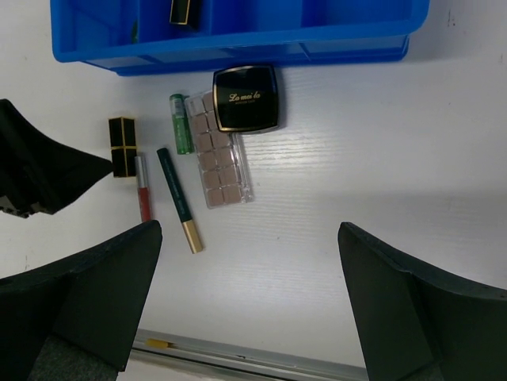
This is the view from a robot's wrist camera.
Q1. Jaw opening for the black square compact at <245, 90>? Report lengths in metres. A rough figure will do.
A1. 0.07 metres

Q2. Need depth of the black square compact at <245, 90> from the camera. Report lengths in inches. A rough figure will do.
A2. 12 inches

